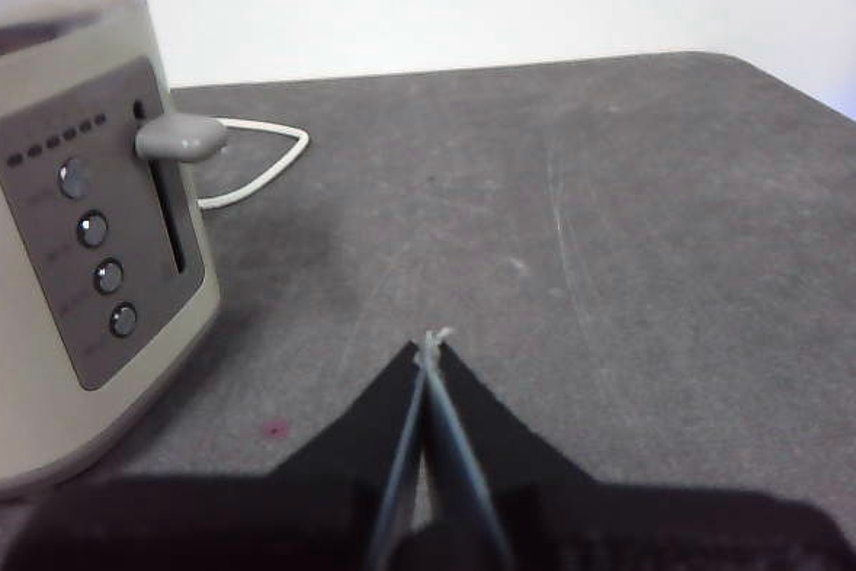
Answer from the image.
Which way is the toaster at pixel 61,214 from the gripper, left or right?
I'm going with left.
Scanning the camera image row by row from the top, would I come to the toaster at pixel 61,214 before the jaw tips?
Yes.
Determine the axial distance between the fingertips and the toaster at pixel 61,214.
About 0.096 meters, forward only.
